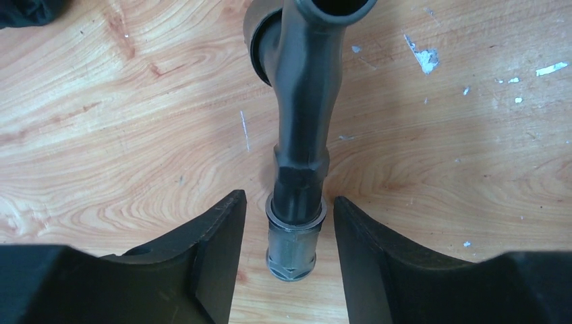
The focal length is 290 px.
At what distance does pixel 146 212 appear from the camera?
8.52 inches

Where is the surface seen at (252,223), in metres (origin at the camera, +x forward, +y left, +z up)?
(0.180, 0.024, -0.036)

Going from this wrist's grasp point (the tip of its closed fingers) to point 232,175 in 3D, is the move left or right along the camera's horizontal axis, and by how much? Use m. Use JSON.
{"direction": "left", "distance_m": 0.034}

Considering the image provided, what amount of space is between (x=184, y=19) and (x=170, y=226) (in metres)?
0.14

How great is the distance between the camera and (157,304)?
0.06 m

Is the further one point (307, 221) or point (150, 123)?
point (150, 123)

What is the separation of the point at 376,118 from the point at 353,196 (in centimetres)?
4.1

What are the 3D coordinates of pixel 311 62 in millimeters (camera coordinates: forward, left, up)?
(73, -5, 26)

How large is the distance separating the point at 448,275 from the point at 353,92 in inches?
3.97

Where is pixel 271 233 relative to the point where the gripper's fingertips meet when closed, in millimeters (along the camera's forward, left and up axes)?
(-24, 8, -11)

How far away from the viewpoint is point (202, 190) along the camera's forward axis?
18.7 cm

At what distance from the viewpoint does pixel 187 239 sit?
0.09m

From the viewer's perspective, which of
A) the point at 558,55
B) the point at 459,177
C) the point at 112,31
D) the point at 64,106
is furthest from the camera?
the point at 64,106

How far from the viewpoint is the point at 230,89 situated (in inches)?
6.09

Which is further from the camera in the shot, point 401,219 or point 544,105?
point 401,219

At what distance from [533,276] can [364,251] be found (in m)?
0.06

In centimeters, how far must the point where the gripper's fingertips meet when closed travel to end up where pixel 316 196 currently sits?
4.2

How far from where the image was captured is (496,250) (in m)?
0.13

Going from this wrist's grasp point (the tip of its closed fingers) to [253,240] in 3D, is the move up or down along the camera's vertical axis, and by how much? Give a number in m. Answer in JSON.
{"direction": "down", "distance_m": 0.029}

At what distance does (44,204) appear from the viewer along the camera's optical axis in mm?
271

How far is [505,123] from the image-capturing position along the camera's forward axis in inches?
4.45

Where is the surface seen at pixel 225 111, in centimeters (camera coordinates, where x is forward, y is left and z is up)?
(16.1, 3.6, 2.9)

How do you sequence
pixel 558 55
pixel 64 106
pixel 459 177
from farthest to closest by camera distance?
pixel 64 106 > pixel 459 177 > pixel 558 55

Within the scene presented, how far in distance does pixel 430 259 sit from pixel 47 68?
0.26 meters

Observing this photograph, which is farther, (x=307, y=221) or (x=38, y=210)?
(x=38, y=210)

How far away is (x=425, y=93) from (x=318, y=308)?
0.14 metres

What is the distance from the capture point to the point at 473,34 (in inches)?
4.24
